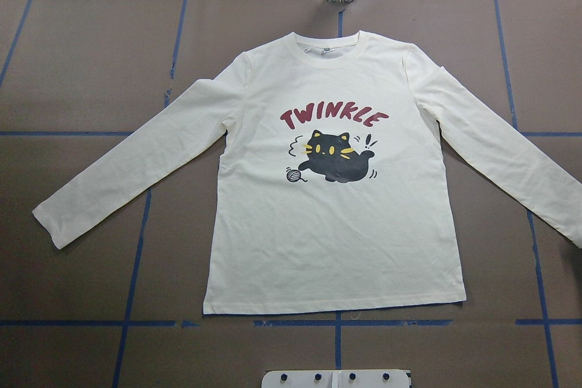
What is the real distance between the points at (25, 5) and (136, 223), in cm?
69.3
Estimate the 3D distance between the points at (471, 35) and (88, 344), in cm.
106.7
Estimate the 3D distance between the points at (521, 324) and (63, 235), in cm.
91.5
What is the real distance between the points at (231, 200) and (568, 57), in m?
0.872
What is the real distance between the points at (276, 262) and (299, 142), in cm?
26.9
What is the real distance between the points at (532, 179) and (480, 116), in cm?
18.0
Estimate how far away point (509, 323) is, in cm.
76.2
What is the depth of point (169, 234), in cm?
81.8
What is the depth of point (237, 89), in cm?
93.2
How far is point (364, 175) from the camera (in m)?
0.859
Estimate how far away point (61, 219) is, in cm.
82.0
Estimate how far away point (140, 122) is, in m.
0.903
